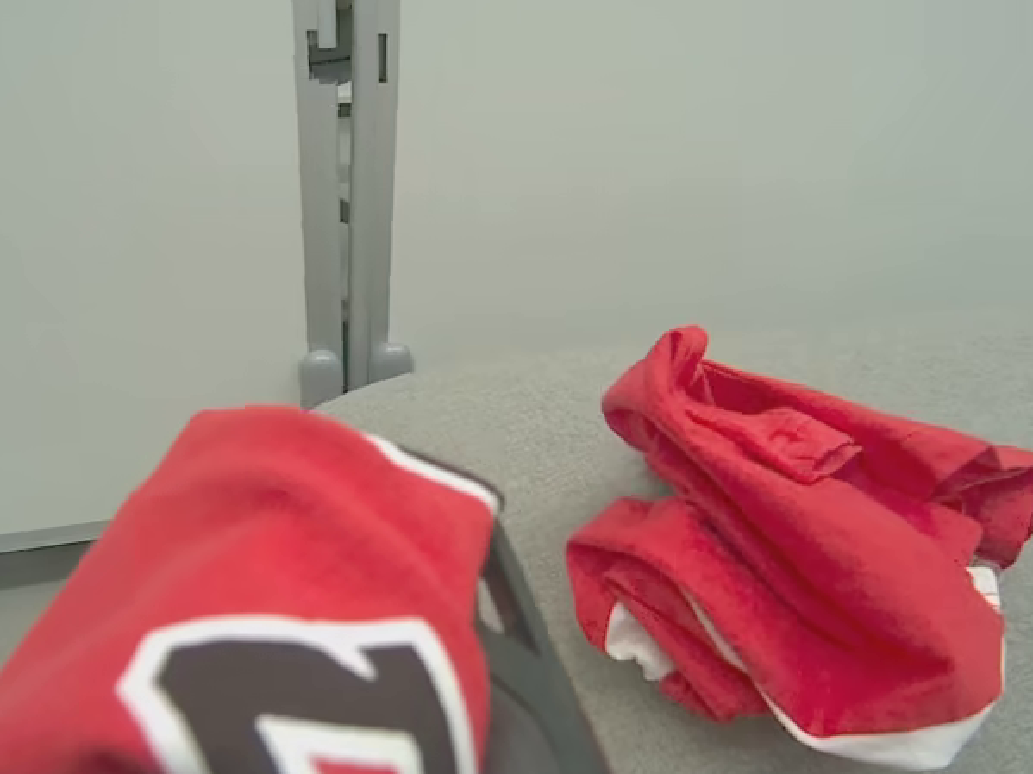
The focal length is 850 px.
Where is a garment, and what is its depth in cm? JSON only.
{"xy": [790, 599], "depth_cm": 25.2}
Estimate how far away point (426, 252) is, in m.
0.76
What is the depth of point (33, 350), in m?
0.70
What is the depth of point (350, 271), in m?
0.76
